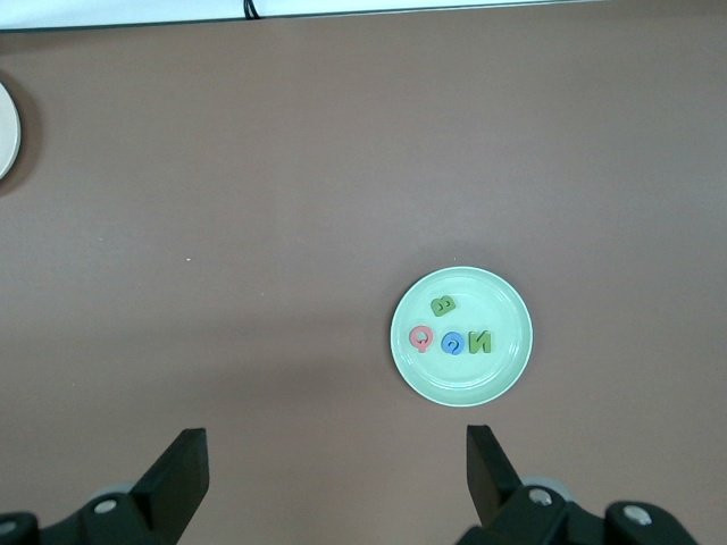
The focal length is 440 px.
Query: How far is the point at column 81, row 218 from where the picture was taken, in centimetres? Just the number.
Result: 64.3
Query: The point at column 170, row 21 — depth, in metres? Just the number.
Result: 0.628
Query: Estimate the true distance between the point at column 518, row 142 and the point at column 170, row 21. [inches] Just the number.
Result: 20.9
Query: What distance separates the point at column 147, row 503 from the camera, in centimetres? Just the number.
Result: 11.2
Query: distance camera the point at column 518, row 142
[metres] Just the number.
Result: 0.625
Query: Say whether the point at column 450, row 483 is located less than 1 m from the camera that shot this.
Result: Yep
